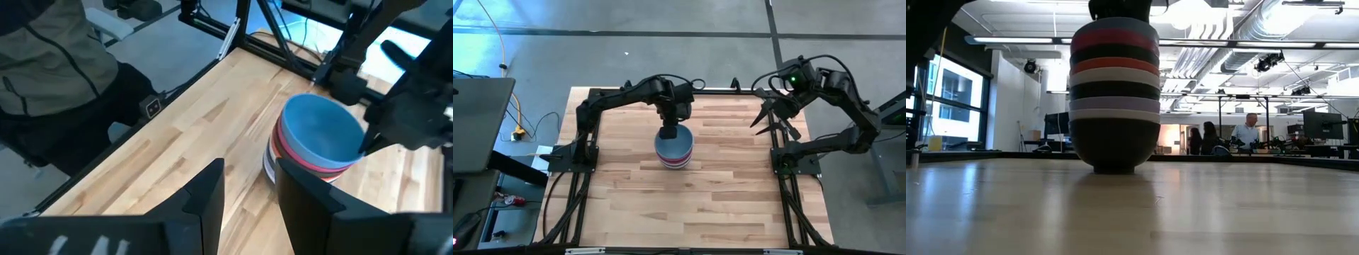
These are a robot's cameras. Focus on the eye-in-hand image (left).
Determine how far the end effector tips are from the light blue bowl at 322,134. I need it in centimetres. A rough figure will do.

38 cm

